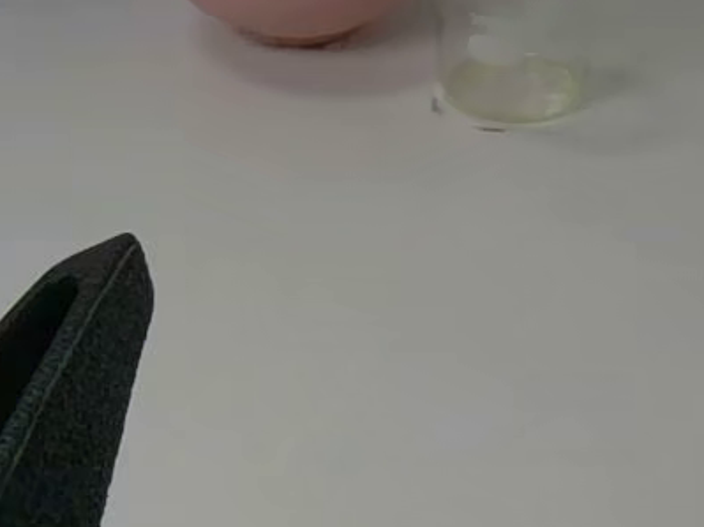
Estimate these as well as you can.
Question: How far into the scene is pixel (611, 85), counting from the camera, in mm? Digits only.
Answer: 564

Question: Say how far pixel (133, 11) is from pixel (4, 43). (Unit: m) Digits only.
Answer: 0.069

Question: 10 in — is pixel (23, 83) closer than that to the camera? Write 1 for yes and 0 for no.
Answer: 0

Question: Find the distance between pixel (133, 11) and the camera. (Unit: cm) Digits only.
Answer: 64.7

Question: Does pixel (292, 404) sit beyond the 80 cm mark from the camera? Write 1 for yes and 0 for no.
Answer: 0

